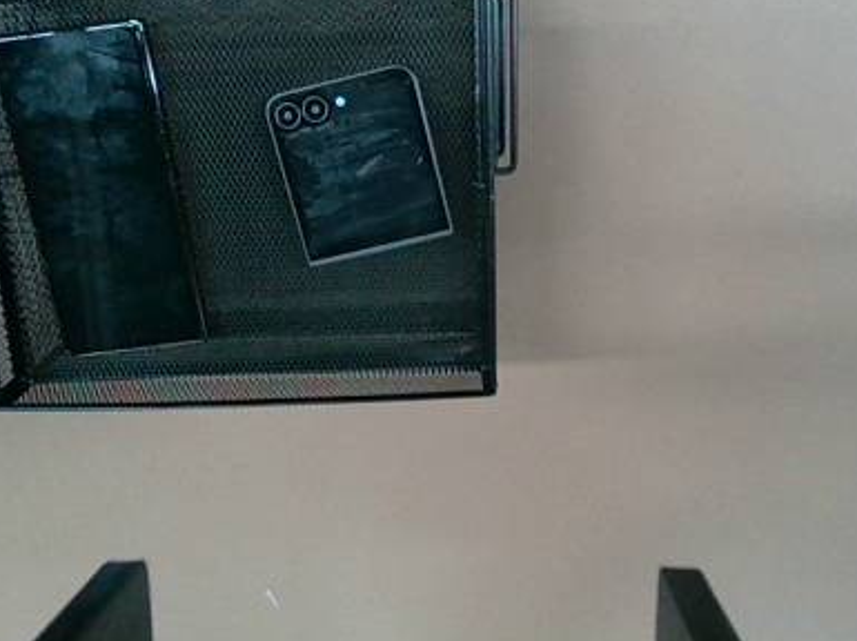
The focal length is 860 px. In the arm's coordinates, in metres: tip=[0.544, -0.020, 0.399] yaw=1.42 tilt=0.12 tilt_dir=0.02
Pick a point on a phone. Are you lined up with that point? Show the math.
Phone: at (79, 87)
Where the gripper would land: (432, 224)
Gap right in the picture ≈ -0.165 m
Gap up in the picture ≈ 0.090 m
Picture right, in the arm's axes = (cos(yaw), sin(yaw)) = (cos(1.42), sin(1.42)) = (0.150, 0.989)
Picture up, in the arm's axes = (-sin(yaw), cos(yaw)) = (-0.989, 0.150)
Move = gap right * picture right + gap up * picture up = -0.165 * (0.150, 0.989) + 0.090 * (-0.989, 0.150) = (-0.114, -0.150) m
Goal = tip + move = (0.544, -0.020) + (-0.114, -0.150) = (0.430, -0.170) m
Length of the move = sqrt((-0.114)^2 + (-0.150)^2) = 0.188 m
Lined up (within 0.02 m)? 0.188 >= 0.02, so no
